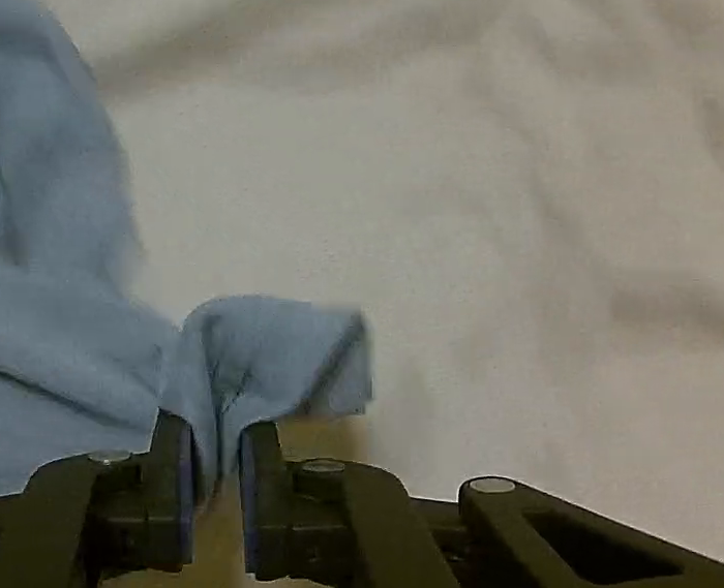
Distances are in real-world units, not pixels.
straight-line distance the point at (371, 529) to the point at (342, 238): 167 mm
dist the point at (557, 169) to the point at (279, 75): 99 mm
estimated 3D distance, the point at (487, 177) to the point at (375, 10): 69 mm
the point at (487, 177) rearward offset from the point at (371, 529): 169 mm
